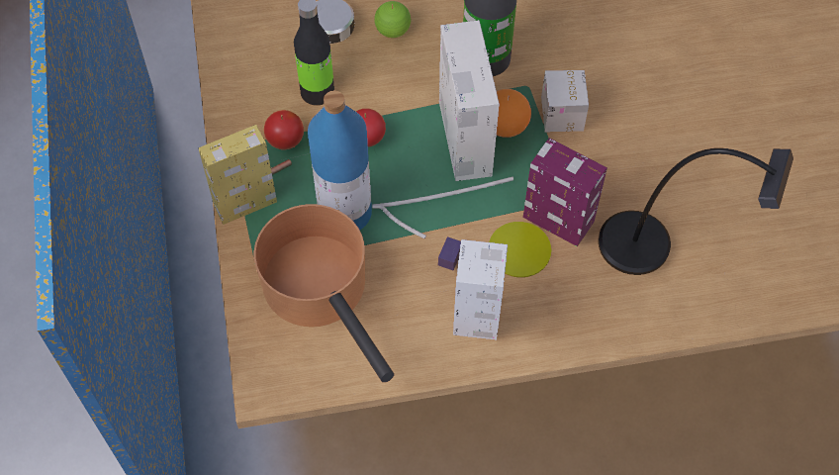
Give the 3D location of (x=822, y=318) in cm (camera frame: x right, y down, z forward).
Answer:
(63.5, 12.7, 194.0)

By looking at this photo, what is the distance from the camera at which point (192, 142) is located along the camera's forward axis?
2.903m

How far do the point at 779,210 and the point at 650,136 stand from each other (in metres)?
0.248

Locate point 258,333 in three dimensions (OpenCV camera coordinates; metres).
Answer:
(-0.251, 0.151, 1.925)

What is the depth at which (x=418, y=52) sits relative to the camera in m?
2.202

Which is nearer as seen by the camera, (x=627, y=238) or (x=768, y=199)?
(x=768, y=199)

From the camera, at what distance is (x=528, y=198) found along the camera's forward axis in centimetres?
197.3

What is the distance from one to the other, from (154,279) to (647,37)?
107.2 centimetres

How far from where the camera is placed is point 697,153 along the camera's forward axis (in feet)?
5.712

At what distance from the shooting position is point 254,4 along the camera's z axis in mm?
2257

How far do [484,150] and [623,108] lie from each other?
0.984ft

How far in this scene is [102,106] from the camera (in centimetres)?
212.9

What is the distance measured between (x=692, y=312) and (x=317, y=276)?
597 millimetres

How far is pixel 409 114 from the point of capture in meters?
2.135

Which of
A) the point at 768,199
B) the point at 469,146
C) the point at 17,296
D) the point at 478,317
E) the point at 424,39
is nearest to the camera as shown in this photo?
the point at 768,199

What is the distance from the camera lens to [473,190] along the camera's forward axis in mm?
2055
